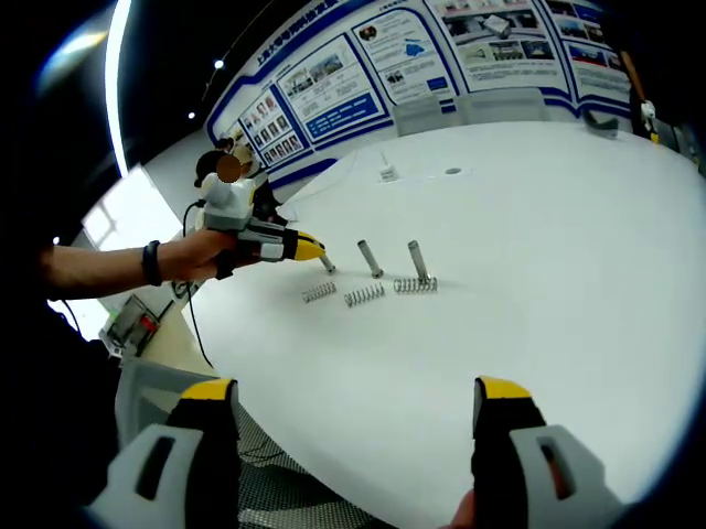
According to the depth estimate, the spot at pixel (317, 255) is 33.3 centimeters from the camera.
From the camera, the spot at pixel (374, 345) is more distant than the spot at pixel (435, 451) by 10.4 centimeters.
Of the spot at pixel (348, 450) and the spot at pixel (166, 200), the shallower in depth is the spot at pixel (348, 450).
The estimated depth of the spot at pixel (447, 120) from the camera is 167.7 centimeters.
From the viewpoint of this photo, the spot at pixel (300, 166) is 306.9 centimeters away.
